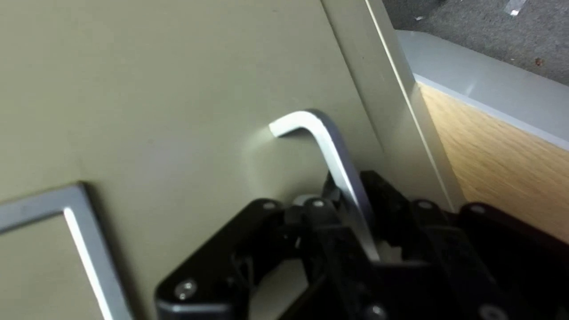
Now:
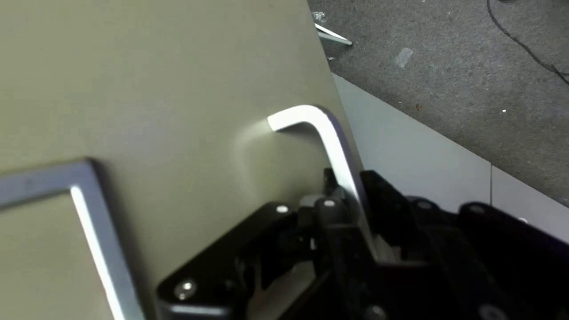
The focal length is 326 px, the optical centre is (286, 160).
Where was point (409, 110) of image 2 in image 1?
[525, 68]
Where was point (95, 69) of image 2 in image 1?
out of view
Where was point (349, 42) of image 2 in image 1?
out of view
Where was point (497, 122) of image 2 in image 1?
out of view
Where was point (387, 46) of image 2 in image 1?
out of view
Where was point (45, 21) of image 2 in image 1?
out of view
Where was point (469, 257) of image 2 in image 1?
on the gripper
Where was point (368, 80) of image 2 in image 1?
[468, 37]
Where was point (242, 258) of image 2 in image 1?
on the gripper
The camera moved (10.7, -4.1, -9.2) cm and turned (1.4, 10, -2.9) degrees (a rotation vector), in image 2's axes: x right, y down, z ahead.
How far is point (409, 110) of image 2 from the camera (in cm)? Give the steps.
In image 1: (525, 68)
Lens distortion: small
Corrected for the turn = (525, 68) rotated by (-1.4, -10, 2.9) degrees = (449, 95)
Disparity in x = 449 − 409 = 40 px
Pixels from centre = 449 − 286 = 163 px
Depth = (focal length × move right − pixels from centre × move ahead) / disparity = (326 × 10.7 − 163 × (-9.2)) / 40 = (3488.2 − (-1499.6)) / 40 = 4987.8 / 40 = 124.7 cm
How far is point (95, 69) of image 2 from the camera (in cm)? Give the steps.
In image 1: out of view, so can't triangulate
Depth ≈ 13.0 cm
